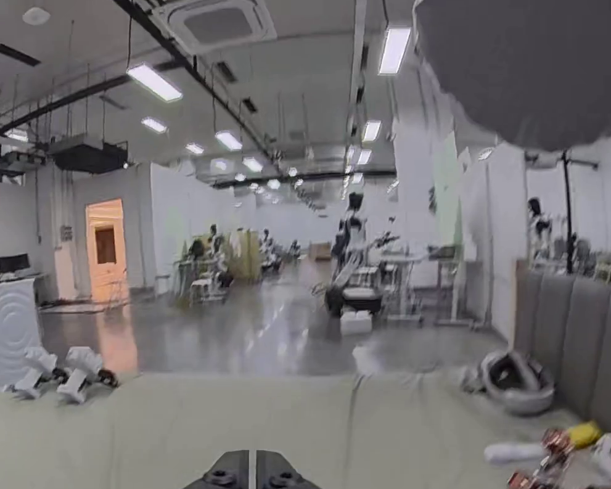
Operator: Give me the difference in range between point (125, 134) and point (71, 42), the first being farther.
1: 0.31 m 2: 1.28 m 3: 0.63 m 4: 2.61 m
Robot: 4
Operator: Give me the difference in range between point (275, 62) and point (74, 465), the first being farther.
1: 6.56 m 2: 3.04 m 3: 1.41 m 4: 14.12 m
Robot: 1
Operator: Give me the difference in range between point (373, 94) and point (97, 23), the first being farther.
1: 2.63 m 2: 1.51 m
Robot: 1
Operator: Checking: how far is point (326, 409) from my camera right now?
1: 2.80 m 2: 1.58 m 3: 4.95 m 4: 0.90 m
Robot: 4
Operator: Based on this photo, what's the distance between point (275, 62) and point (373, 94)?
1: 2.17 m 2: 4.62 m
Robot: 1
